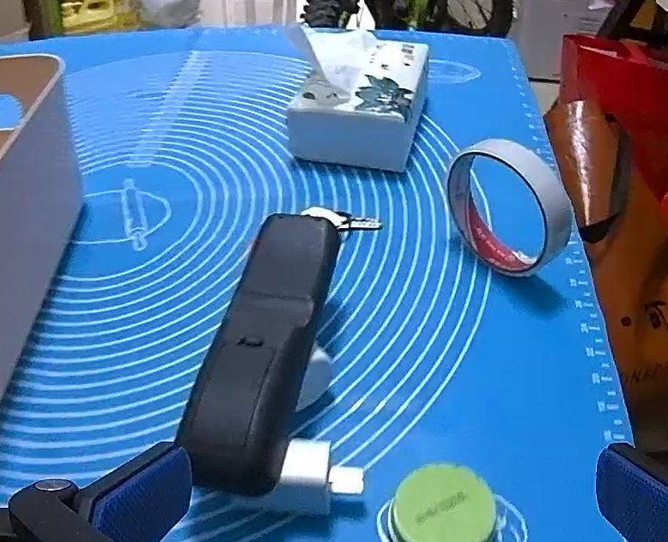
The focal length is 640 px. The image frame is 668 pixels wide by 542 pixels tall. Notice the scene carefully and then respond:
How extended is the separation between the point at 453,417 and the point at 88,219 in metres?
0.294

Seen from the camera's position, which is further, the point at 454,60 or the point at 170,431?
the point at 454,60

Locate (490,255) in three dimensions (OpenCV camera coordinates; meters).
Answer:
(0.099, -0.010, 0.400)

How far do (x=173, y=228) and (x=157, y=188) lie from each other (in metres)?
0.052

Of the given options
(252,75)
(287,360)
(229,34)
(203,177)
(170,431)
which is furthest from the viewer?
(229,34)

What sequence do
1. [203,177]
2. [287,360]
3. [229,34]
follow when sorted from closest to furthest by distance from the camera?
1. [287,360]
2. [203,177]
3. [229,34]

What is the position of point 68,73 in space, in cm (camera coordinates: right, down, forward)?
(-28.8, -21.2, 62.7)

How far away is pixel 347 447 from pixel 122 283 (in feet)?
0.605

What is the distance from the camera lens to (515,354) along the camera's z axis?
0.347 m

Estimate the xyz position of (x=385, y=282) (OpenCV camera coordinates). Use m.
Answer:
(0.031, 0.007, 0.392)

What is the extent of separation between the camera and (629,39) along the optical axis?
113.1 cm

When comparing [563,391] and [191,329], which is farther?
[191,329]

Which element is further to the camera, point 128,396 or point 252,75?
point 252,75

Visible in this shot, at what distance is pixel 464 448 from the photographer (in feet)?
1.002

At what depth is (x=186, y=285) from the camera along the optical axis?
1.291 ft

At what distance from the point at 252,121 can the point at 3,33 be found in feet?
3.110

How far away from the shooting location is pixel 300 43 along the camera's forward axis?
44.0 cm

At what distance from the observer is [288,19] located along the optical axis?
1877 mm

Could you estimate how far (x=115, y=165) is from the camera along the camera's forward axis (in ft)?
1.616

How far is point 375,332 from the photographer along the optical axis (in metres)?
0.363

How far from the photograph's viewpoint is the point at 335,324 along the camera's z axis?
369mm

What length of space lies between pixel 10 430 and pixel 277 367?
0.543 feet

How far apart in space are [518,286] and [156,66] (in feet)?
1.438
